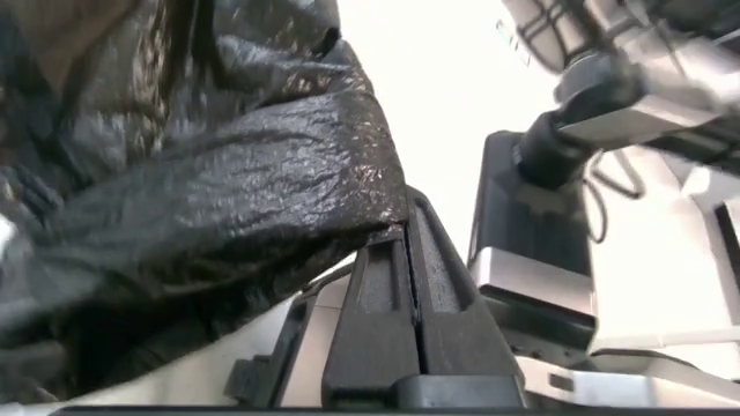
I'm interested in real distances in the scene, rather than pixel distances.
[request] How far off is the spot at (x=556, y=200) from the spot at (x=516, y=316)?
[reply] 17.0 cm
[request] Camera distance of the spot at (x=541, y=342)?
[reply] 41.3 cm
[request] how far away is the spot at (x=556, y=200) from the camera in this shot
[reply] 49.1 cm
[request] what depth is the spot at (x=552, y=198) at
[reply] 49.2 cm
[request] What's the depth of the spot at (x=516, y=344) in this frame?
[reply] 40.6 cm
[request] What's the distance from my viewpoint to the spot at (x=516, y=316)?
[reply] 41.7 cm
[request] If you stretched a string from the spot at (x=552, y=198) straight to the spot at (x=480, y=246), how long would it be?
[reply] 13.2 cm
